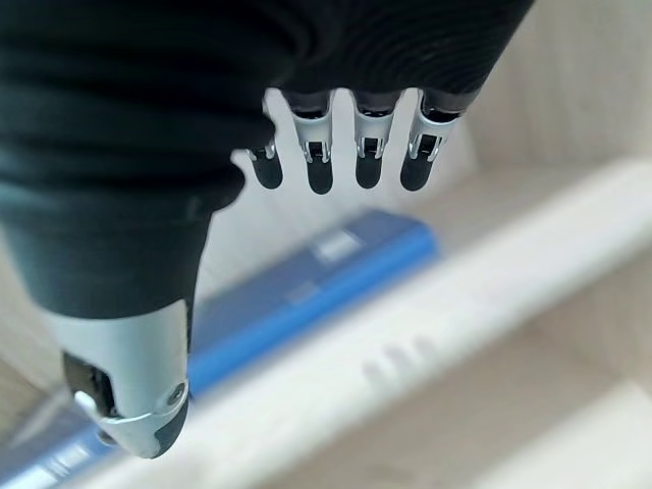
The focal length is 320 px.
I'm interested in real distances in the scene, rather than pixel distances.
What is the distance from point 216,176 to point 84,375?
56mm

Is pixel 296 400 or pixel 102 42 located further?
pixel 296 400

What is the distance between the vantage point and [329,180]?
174 millimetres

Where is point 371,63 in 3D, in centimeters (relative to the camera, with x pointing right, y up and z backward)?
(1.3, 4.3, -7.0)

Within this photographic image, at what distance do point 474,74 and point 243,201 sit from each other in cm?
46.3

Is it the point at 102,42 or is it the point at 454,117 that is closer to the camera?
the point at 102,42

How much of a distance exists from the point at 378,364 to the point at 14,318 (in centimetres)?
53.8

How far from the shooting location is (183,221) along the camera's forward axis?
0.06 meters

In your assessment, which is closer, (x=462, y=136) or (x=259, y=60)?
(x=259, y=60)

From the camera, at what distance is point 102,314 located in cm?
6.6

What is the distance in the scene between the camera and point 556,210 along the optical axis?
303 millimetres

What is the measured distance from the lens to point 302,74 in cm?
6.8

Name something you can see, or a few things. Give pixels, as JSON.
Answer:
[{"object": "folder", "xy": [305, 296]}]

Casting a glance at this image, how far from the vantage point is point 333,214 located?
21.43 inches

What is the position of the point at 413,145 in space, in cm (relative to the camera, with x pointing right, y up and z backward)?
(4.7, 5.3, -14.6)

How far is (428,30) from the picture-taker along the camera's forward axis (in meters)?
0.06

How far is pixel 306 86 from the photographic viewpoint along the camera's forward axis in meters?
0.07

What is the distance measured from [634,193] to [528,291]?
141 mm
